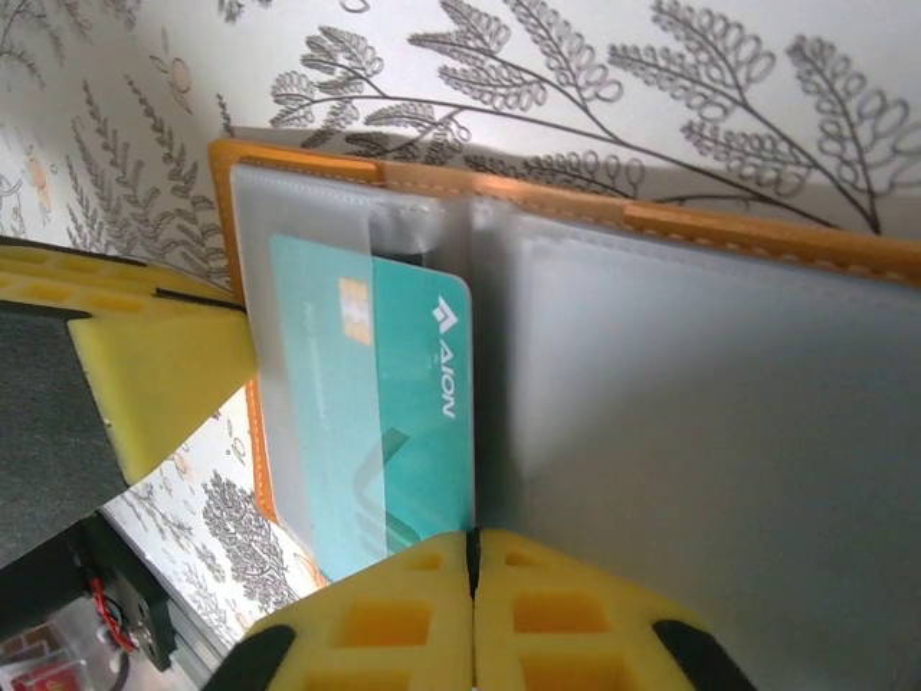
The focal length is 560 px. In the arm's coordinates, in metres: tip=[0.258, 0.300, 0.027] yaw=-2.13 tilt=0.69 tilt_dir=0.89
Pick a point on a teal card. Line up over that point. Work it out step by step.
Teal card: pixel (376, 330)
Spot straight below the gripper: (497, 536)
Gap right in the picture ≈ -0.020 m
Gap up in the picture ≈ 0.036 m
Picture right, in the arm's axes = (cos(yaw), sin(yaw)) = (cos(-2.13), sin(-2.13)) = (-0.531, -0.848)
Picture up, in the arm's axes = (-sin(yaw), cos(yaw)) = (0.848, -0.531)
Move = gap right × picture right + gap up × picture up = -0.020 × (-0.531, -0.848) + 0.036 × (0.848, -0.531) = (0.041, -0.002) m
New position = tip + move = (0.258, 0.300) + (0.041, -0.002) = (0.299, 0.298) m
Length of the move = √(0.041² + (-0.002)²) = 0.041 m
Already lined up (within 0.02 m)? 0.041 ≥ 0.02, so no
